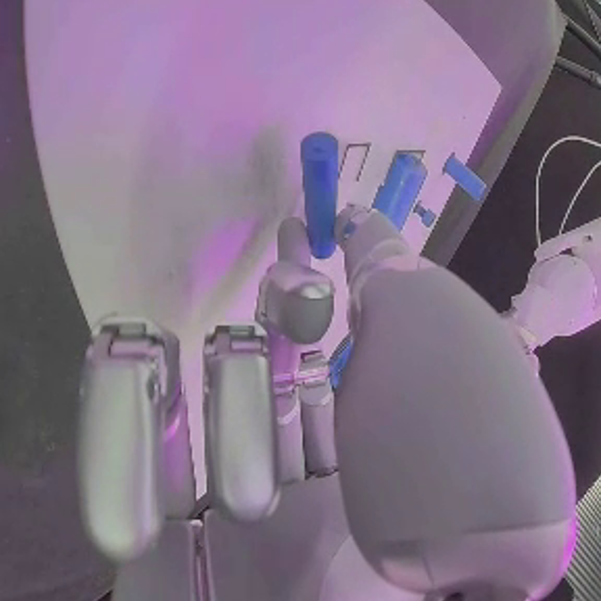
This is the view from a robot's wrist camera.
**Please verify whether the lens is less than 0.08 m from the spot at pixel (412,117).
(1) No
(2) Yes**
1

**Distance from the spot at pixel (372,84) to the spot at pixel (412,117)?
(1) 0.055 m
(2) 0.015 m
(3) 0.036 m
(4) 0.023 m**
1

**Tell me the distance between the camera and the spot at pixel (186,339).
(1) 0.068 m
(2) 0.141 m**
2

